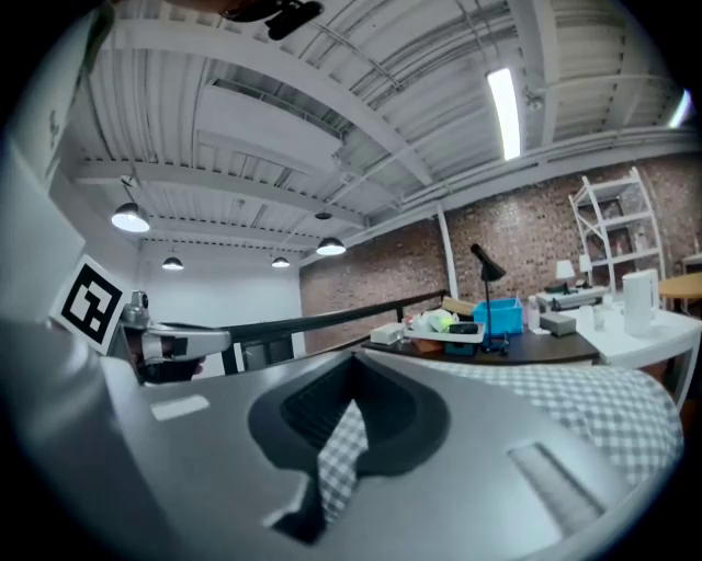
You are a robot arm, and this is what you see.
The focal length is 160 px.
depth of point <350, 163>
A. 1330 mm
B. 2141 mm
B
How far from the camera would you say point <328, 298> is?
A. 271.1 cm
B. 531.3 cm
B
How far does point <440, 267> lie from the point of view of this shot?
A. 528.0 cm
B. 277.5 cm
B
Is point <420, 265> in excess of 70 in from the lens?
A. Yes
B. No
A
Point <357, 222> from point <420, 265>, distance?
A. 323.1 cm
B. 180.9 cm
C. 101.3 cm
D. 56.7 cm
B
